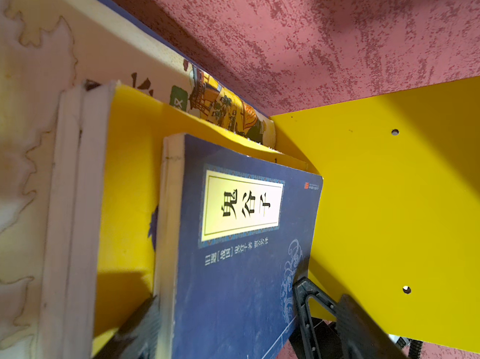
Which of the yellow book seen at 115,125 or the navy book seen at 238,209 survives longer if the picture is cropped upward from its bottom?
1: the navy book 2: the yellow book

2

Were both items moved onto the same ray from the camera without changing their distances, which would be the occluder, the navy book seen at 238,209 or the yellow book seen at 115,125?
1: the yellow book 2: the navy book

1

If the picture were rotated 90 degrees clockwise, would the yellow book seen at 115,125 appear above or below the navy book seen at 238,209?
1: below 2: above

2

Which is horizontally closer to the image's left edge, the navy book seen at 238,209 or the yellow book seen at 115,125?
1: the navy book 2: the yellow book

2

